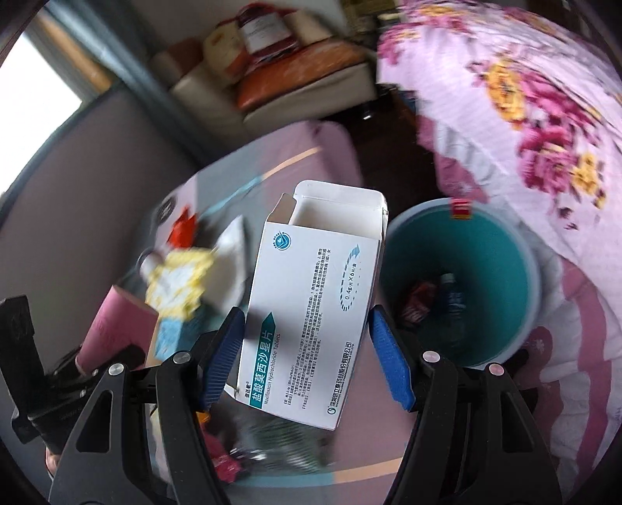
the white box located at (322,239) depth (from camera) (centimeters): 11.6
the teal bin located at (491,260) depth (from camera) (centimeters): 29.9
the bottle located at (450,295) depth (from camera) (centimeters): 39.3
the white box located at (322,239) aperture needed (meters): 0.059
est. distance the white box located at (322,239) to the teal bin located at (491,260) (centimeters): 33.9
